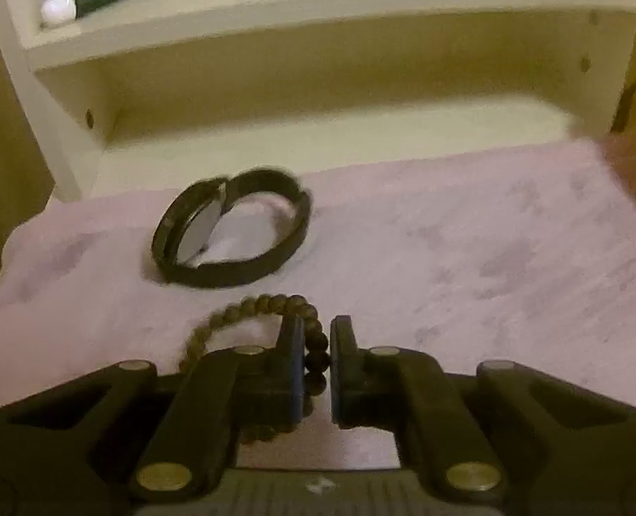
I'd like the distance from the camera to point x=166, y=305. Report lengths in centimeters. Just the number. 22
Camera distance of point x=194, y=473 (centimeters)? Just the number. 6
I'd like to know which is nearer the camera: point x=524, y=108 or point x=142, y=387. point x=142, y=387
Does the gap between the lens and point x=577, y=170 exceed 50 cm? No.
Let me know whether point x=599, y=358 is farther from the camera than 29 cm. No.
how far apart point x=166, y=305 and point x=577, y=170
Report lengths in centimeters. Just the number. 22
